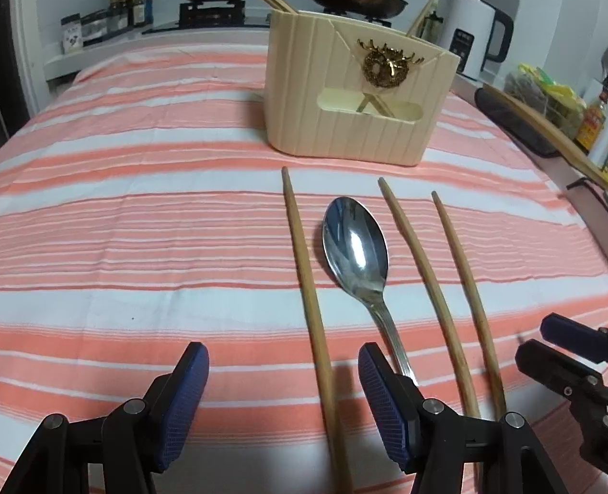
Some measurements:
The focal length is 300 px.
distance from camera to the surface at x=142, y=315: 132 millimeters
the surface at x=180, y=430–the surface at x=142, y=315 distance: 79 millimeters
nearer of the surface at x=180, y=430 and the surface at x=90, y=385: The surface at x=180, y=430
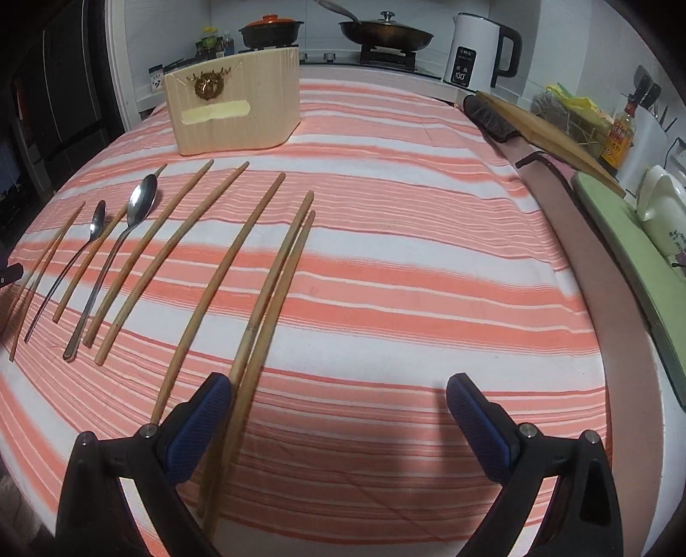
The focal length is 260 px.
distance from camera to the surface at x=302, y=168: 240 millimeters
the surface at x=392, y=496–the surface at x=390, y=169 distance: 267 millimeters
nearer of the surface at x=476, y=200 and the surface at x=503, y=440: The surface at x=503, y=440
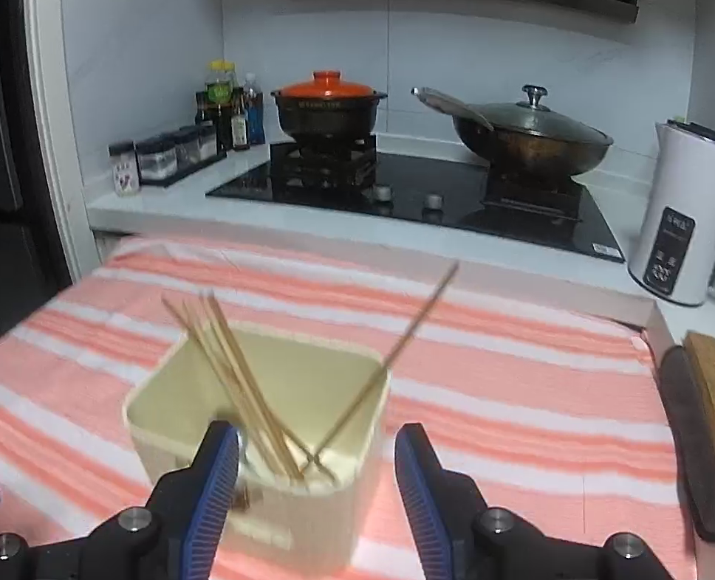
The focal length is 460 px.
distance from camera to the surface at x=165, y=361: 307 millimeters
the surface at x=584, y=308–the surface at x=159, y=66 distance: 1015 millimeters
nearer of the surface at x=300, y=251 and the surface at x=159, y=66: The surface at x=300, y=251
